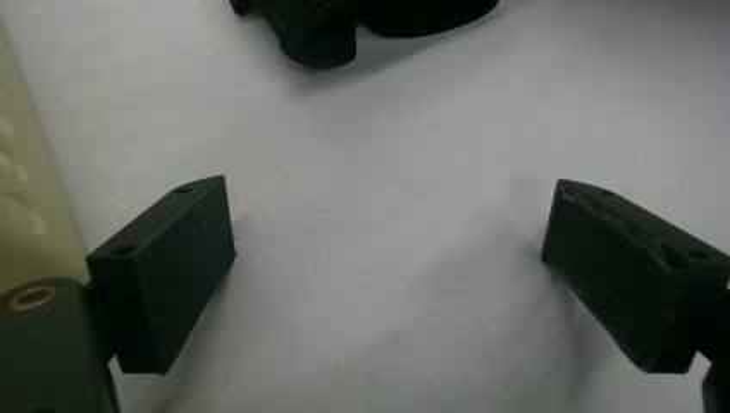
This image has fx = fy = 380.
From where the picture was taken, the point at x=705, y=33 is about 141 mm away.
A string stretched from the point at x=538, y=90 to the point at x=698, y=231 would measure 64 mm.
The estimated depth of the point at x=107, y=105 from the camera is 119 mm.
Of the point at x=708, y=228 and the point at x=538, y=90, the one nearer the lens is the point at x=708, y=228.
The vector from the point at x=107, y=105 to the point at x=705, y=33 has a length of 216 mm.
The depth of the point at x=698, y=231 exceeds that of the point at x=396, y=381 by 20 mm.
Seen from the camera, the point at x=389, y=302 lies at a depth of 95 mm.
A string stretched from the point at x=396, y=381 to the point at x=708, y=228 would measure 101 mm.
